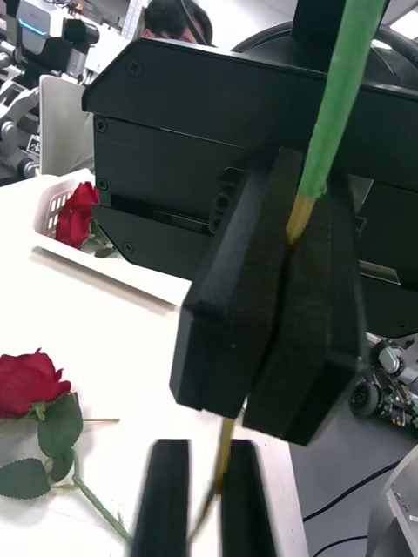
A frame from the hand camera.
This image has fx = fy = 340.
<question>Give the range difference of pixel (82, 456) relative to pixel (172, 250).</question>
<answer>0.257 m</answer>
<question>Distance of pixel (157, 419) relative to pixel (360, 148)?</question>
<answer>0.445 m</answer>
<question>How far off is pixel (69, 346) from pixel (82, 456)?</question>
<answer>0.168 m</answer>
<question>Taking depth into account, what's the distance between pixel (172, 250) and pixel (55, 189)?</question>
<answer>0.667 m</answer>
